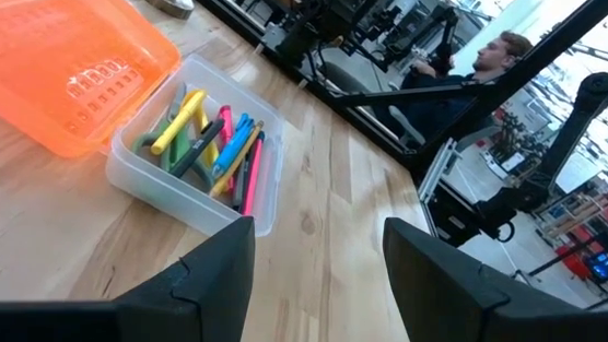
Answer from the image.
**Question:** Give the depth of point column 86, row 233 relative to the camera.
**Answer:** 8.4 inches

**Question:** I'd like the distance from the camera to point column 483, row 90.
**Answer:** 27.1 inches

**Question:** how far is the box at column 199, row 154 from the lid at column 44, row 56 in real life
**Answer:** 5.7 inches

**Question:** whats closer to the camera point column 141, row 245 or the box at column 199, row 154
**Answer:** point column 141, row 245

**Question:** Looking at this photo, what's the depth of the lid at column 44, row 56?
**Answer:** 10.9 inches

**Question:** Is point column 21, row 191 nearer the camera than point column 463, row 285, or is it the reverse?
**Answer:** point column 463, row 285

